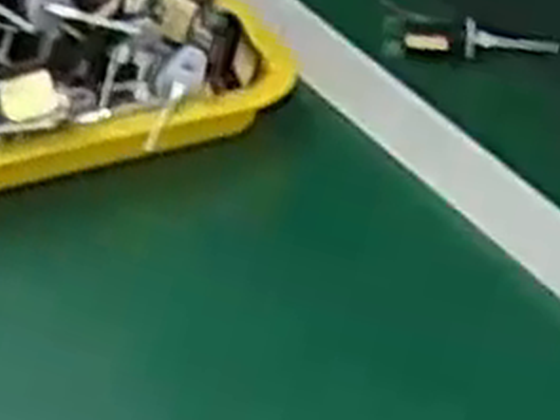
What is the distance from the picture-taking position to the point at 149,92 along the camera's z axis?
733mm

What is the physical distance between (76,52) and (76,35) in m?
0.011

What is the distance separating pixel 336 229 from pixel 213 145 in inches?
5.21

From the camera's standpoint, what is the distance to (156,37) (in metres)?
0.730

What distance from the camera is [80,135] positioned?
2.265 feet

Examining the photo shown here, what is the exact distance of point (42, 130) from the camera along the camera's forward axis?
26.86 inches

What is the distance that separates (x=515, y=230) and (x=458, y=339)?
0.146 metres

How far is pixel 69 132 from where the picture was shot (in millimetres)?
689

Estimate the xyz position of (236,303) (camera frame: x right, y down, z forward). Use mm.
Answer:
(-18, 40, 594)

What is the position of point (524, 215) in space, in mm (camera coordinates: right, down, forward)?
(124, 3, 701)

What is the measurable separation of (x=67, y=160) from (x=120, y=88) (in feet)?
0.206

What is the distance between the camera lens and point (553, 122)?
1068mm

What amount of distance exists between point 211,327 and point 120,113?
16.8 cm

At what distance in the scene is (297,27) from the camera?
76.9 centimetres

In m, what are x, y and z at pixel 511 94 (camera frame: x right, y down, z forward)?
(0.179, -0.089, 1.073)

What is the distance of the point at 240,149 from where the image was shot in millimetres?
720

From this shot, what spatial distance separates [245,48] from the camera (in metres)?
0.776

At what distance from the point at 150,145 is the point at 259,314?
0.135 m
